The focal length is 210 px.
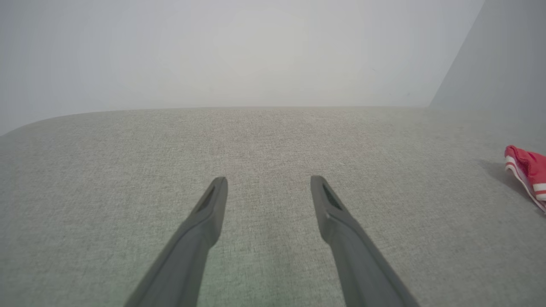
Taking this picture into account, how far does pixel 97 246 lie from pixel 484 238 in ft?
1.012

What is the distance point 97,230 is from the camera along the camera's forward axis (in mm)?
154

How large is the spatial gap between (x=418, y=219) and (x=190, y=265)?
0.627ft

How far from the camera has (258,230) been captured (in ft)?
0.527

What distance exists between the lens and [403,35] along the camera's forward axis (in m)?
0.514

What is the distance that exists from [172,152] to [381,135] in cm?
26.6

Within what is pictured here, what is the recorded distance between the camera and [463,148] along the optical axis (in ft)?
0.889

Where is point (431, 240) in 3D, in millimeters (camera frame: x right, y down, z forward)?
(128, 62, 164)

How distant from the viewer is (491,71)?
643 mm

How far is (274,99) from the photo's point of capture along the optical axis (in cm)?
56.0

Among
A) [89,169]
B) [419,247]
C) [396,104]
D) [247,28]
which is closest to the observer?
[419,247]

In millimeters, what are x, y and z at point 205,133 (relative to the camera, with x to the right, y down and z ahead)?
(-87, -39, 266)

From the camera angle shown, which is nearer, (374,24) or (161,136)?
(161,136)

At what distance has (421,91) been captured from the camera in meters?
0.631

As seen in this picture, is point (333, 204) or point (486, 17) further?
point (486, 17)

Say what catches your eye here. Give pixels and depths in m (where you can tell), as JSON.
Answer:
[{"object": "garment", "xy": [527, 164]}, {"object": "pale wall", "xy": [255, 51], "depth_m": 0.478}]

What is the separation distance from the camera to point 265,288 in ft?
0.432

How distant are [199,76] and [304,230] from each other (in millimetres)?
462
